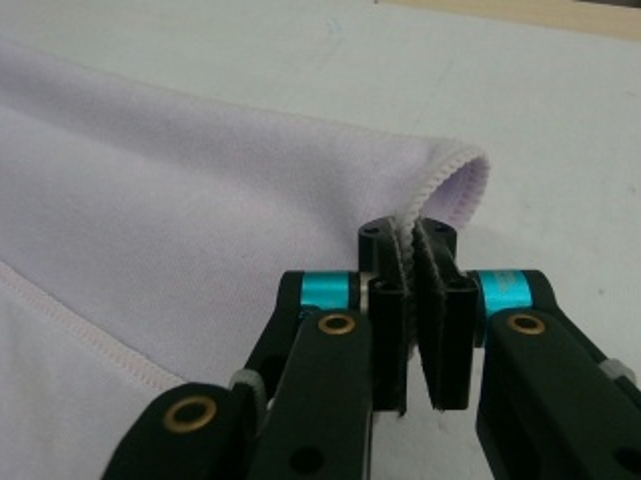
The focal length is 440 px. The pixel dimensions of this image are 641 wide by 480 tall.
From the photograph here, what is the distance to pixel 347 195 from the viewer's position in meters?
0.149

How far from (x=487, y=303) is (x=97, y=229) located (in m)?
0.175

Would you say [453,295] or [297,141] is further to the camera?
[297,141]

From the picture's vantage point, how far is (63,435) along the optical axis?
152 mm

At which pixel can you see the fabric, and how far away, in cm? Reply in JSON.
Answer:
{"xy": [135, 201], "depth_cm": 19.4}

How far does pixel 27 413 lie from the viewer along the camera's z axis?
6.27 inches

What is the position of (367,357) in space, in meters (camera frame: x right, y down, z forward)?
(0.007, 0.017, 0.063)

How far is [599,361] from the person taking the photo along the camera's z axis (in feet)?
0.208

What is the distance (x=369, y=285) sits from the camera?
0.084 m

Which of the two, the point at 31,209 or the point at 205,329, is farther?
the point at 31,209

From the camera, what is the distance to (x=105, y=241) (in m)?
0.194

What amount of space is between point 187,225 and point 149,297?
32 mm

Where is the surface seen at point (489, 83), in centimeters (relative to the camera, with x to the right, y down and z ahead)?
(9.0, -8.3, 22.3)

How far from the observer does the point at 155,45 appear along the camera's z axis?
29.7cm

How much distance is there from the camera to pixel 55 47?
1.035ft

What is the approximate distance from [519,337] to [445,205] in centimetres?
10.1

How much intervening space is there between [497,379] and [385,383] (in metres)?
0.022

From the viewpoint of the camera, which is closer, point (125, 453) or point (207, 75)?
point (125, 453)
